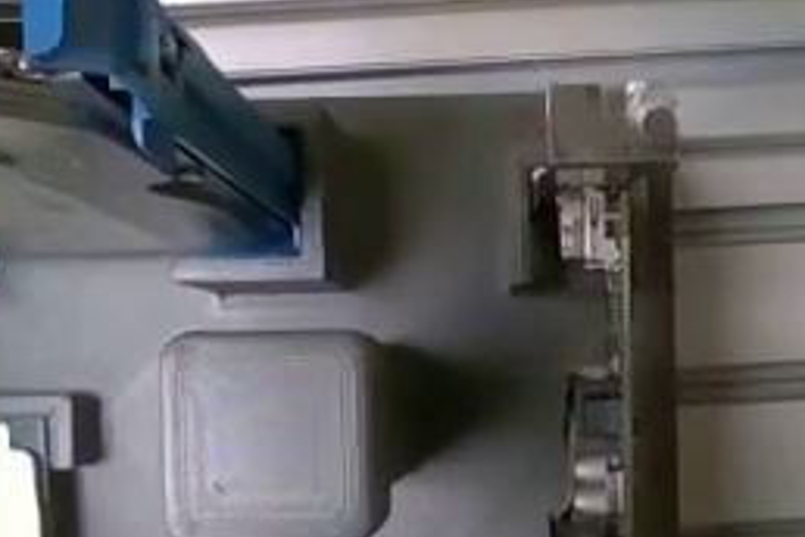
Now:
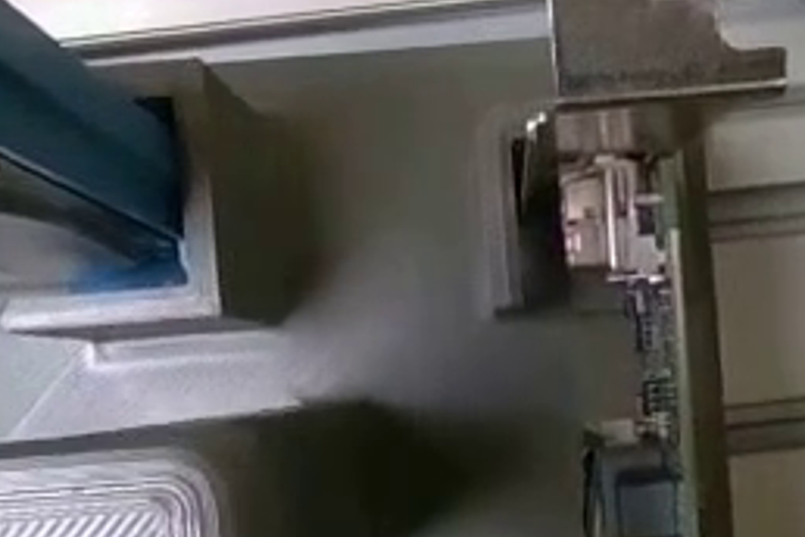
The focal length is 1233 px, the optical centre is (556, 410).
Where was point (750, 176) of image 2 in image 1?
[710, 200]
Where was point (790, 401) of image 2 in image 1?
[728, 367]
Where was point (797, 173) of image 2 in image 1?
[744, 199]
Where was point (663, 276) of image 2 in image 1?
[618, 266]
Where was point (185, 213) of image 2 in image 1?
[303, 207]
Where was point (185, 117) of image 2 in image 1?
[307, 140]
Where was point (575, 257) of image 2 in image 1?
[567, 251]
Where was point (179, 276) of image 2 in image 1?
[292, 250]
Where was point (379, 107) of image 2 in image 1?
[436, 135]
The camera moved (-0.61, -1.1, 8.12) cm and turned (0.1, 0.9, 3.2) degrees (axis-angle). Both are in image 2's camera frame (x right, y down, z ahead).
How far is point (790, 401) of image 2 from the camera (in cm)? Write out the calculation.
Match in image 1: (728, 367)
Lens distortion: small
Corrected for the turn = (728, 367) rotated by (-0.1, -0.9, -3.2) degrees = (706, 360)
Parallax in x = 706 - 790 = -84 px
Pixels from centre = 706 - 556 = 150 px
Depth = (focal length · move right - pixels from centre · move ahead) / parallax = (1233 · (-0.61) - 150 · 8.12) / (-84) = (-752.13 - 1218) / (-84) = -1970.13 / (-84) = 23.5 cm
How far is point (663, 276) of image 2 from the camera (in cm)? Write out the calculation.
Match in image 1: (618, 266)
Lens distortion: small
Corrected for the turn = (618, 266) rotated by (-0.1, -0.9, -3.2) degrees = (591, 266)
Parallax in x = 591 - 663 = -72 px
Pixels from centre = 591 - 556 = 35 px
Depth = (focal length · move right - pixels from centre · move ahead) / parallax = (1233 · (-0.61) - 35 · 8.12) / (-72) = (-752.13 - 284.2) / (-72) = -1036.33 / (-72) = 14.4 cm
